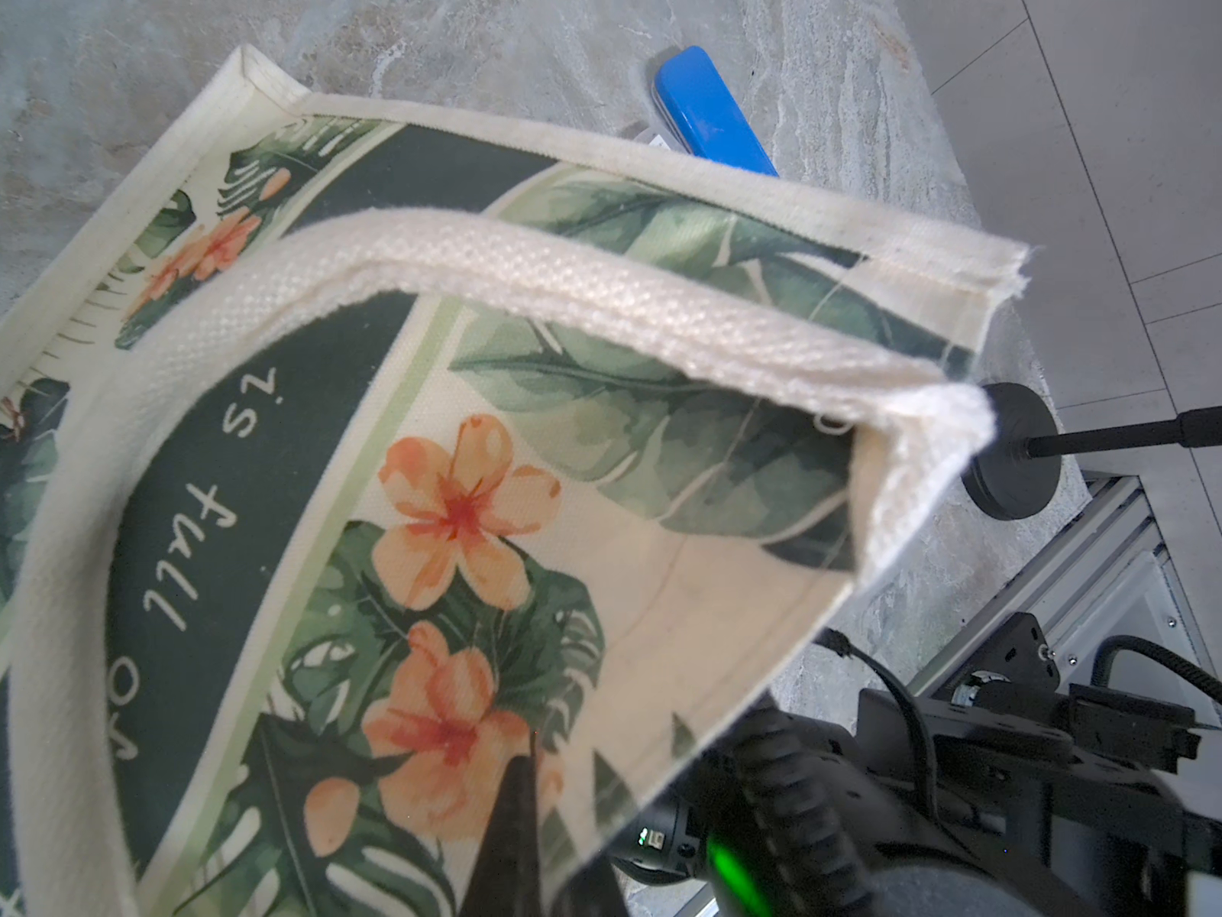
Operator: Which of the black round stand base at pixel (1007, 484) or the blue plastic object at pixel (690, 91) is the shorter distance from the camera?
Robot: the blue plastic object
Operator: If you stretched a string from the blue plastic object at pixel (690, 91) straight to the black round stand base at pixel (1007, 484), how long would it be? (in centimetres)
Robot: approx. 40.7 cm
